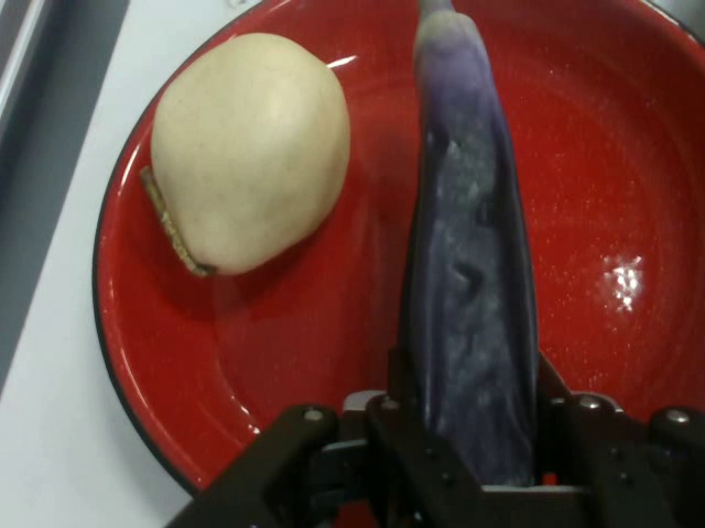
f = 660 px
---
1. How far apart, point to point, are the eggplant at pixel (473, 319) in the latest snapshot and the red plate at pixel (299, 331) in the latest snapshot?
11.5 cm
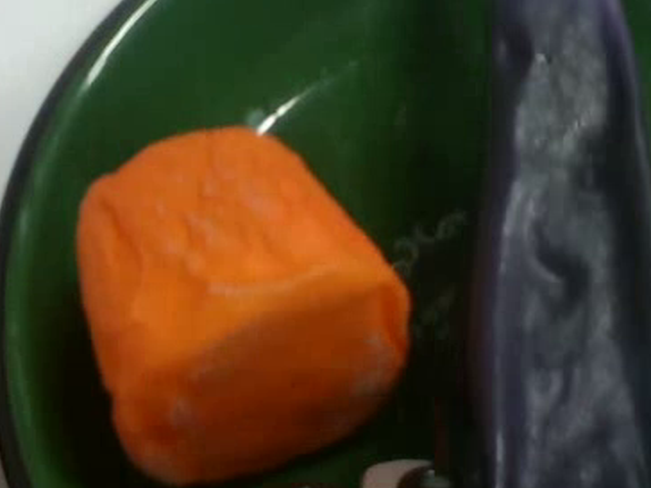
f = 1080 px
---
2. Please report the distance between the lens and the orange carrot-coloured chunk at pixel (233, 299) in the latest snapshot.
18.2 cm
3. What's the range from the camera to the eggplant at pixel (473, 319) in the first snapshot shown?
16.0 cm
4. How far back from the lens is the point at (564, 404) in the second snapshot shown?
15.6 cm
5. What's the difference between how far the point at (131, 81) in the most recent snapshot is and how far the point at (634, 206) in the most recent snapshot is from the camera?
7.3 cm
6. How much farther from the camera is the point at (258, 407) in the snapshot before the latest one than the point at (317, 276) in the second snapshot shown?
6.8 cm
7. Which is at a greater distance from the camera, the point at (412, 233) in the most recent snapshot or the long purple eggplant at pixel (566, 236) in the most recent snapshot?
the point at (412, 233) in the most recent snapshot
